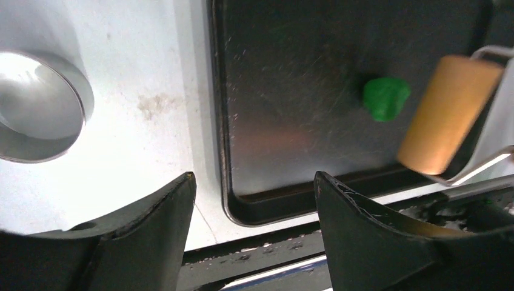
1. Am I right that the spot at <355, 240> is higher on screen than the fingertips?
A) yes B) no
B) no
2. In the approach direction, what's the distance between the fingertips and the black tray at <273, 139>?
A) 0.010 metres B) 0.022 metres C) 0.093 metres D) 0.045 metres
C) 0.093 metres
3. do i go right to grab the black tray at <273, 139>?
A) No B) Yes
B) Yes
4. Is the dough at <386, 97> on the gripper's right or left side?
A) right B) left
A) right
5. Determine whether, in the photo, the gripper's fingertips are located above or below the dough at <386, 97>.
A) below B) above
A) below
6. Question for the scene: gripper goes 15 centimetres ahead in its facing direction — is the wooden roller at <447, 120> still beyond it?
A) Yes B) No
B) No
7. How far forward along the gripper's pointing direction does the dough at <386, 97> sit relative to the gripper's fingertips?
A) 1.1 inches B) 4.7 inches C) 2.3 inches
B) 4.7 inches
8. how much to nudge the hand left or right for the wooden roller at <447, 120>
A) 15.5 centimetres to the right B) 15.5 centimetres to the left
A) 15.5 centimetres to the right
